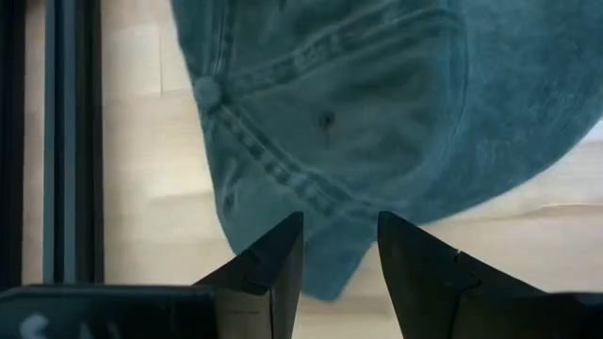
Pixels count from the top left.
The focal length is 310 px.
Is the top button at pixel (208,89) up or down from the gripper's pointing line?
up

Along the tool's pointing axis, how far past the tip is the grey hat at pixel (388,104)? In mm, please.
approx. 54mm

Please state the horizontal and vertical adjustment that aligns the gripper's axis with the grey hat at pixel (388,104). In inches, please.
1.2in to the right, then 1.4in up

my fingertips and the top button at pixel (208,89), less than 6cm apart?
no

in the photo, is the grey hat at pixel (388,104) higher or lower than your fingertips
higher

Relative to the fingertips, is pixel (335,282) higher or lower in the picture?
lower

